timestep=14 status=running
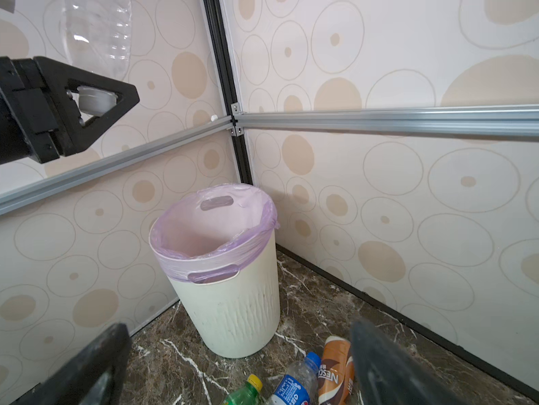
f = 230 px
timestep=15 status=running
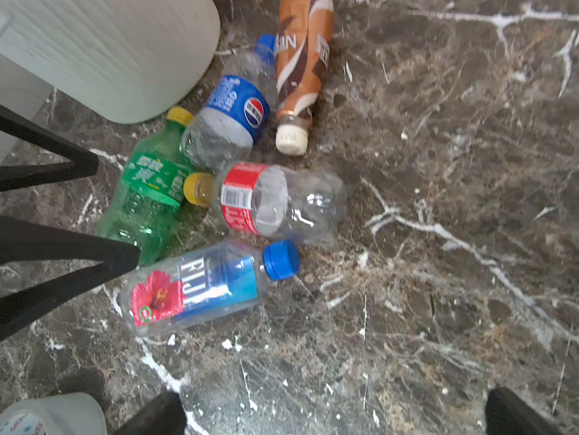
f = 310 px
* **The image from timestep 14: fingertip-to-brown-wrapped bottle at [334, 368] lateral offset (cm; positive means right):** +17.5
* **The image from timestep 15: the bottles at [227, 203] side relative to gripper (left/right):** left
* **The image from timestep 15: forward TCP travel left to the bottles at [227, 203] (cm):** 19.0
